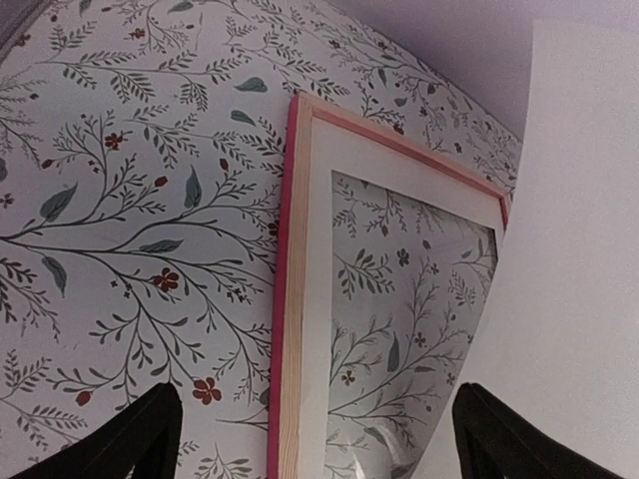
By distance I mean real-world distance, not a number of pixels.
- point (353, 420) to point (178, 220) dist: 20.0 cm
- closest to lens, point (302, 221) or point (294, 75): point (302, 221)
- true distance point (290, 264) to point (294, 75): 19.4 cm
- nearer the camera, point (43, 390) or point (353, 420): point (43, 390)
